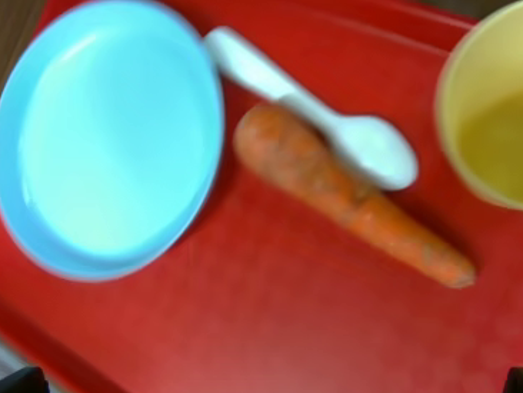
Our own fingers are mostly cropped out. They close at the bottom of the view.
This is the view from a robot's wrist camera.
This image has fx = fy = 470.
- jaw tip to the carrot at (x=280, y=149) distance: 16 centimetres.
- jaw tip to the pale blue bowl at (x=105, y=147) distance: 27 centimetres.
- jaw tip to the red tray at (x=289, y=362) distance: 18 centimetres.
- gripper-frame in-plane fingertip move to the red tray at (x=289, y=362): Right by 1 centimetre and down by 12 centimetres.
